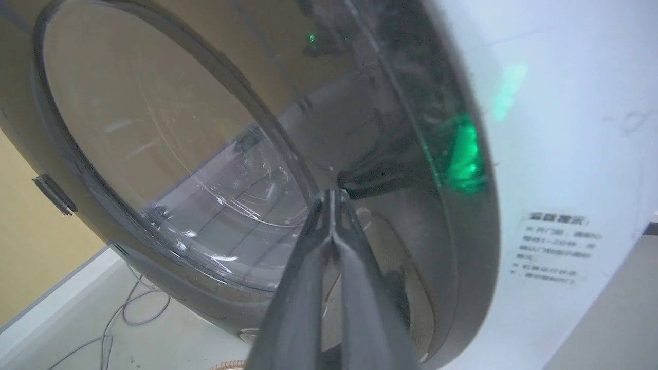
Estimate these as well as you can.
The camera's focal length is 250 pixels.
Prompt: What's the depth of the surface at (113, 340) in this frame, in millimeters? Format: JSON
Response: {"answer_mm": 631}

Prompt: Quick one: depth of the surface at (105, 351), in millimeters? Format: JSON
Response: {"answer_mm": 603}

